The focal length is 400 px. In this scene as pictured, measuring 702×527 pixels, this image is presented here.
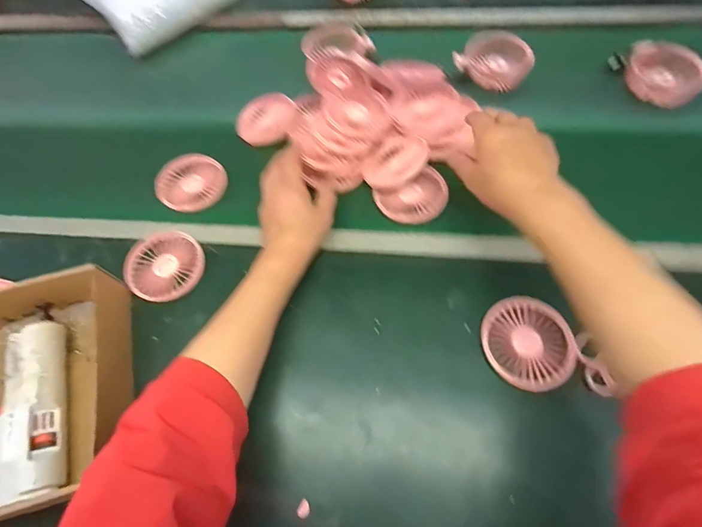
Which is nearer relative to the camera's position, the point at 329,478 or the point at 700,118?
the point at 329,478

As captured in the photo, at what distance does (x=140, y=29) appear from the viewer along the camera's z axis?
67.2 cm

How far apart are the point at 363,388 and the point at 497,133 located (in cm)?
28.2

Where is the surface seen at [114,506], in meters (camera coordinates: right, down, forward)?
(-0.134, 0.138, 0.225)

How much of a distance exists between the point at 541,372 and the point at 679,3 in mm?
732

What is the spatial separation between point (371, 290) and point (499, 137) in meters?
0.201

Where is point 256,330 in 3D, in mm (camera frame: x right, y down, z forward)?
(-92, 65, 386)

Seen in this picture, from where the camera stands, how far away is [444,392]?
399 millimetres

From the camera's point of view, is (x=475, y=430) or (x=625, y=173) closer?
(x=475, y=430)

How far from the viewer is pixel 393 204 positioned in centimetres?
50.2

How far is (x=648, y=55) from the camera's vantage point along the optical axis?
579mm

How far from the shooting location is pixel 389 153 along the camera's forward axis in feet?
1.754

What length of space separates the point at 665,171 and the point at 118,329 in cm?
77.4

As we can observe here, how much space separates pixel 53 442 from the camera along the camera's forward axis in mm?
378

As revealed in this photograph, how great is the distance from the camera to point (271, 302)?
1.322ft

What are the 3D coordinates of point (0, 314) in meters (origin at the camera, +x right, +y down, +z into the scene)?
(-0.378, 0.055, 0.429)

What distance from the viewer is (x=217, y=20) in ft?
2.396

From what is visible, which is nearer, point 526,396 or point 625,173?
point 526,396

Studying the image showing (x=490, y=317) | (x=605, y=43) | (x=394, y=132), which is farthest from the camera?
(x=605, y=43)

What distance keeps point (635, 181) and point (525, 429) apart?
49.6 cm

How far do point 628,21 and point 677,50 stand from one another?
0.167 m

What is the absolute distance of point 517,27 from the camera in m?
0.681

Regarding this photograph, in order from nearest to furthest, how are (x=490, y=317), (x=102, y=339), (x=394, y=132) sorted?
(x=102, y=339), (x=490, y=317), (x=394, y=132)
